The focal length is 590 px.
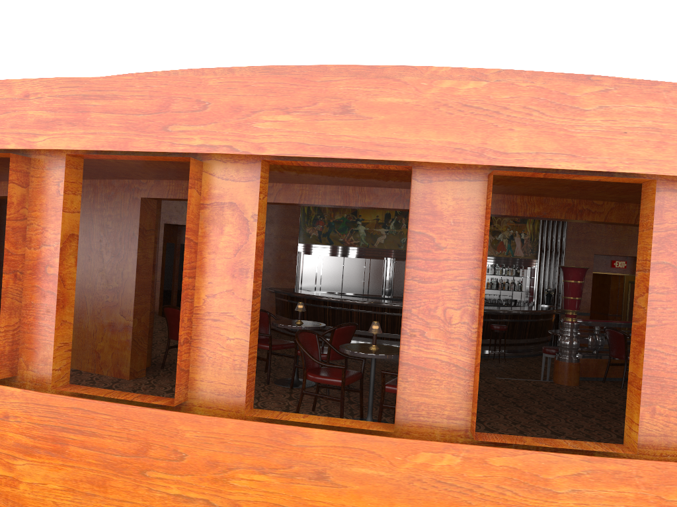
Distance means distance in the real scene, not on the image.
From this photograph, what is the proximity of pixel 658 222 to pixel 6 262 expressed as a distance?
12.8 feet

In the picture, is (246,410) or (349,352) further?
(349,352)

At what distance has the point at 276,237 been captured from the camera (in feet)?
48.8

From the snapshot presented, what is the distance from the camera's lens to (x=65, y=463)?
137 inches

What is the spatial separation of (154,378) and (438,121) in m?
4.96

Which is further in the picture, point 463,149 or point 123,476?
point 123,476

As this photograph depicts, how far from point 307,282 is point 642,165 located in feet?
41.5

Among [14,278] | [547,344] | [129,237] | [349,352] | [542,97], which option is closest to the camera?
[542,97]

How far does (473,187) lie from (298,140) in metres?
1.00

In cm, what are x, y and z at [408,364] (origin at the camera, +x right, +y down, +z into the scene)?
(40, 58, 331)

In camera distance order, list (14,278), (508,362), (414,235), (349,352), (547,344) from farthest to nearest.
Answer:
(547,344) → (508,362) → (349,352) → (14,278) → (414,235)

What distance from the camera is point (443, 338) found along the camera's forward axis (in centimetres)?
328

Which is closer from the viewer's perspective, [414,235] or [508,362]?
[414,235]

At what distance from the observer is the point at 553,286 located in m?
15.1

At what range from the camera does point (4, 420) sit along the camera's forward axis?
3.61m

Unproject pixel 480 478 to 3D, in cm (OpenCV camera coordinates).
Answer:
(74, 113, 306)

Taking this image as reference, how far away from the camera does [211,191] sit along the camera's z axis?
11.5 feet

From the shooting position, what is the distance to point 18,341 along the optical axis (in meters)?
3.85

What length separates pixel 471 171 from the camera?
327 cm

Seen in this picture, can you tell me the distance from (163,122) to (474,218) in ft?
6.04

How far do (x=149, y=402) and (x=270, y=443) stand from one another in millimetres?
783

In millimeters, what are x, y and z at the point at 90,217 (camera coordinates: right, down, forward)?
(-2902, -518, 6871)

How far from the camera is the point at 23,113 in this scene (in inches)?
142
